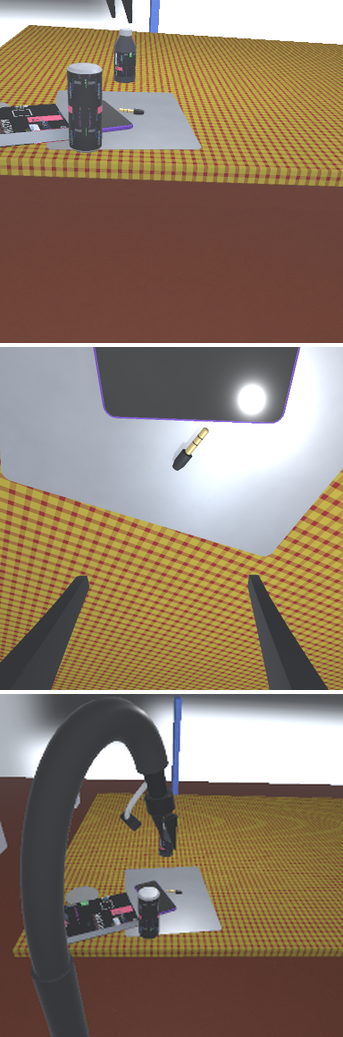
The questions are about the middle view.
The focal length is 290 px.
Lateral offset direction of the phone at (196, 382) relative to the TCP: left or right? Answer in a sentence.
The lateral correction needed for the phone at (196, 382) is to the right.
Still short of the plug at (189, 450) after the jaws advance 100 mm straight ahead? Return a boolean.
true
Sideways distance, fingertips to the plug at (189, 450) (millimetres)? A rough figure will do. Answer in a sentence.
Seen from the wrist camera, the plug at (189, 450) is offset from the fingertips by 7 mm right.
